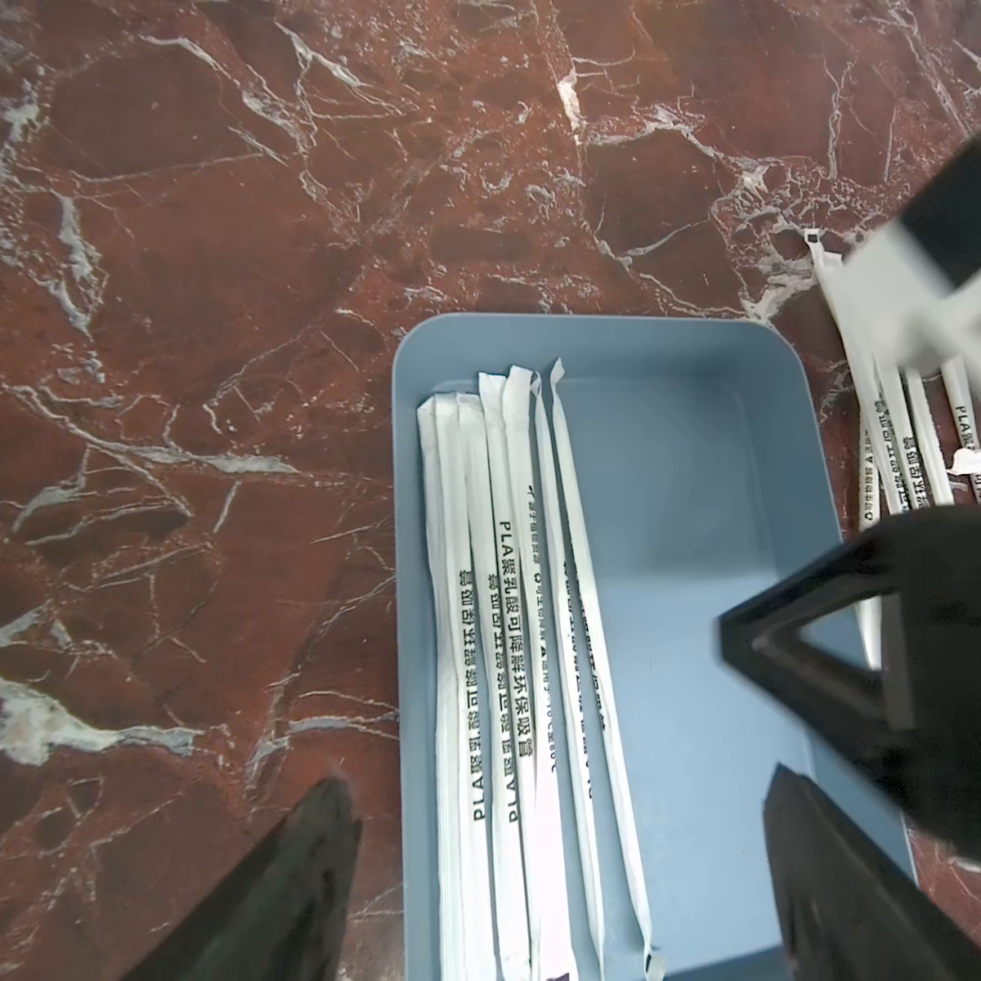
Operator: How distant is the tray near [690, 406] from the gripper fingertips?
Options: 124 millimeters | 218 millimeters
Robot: 218 millimeters
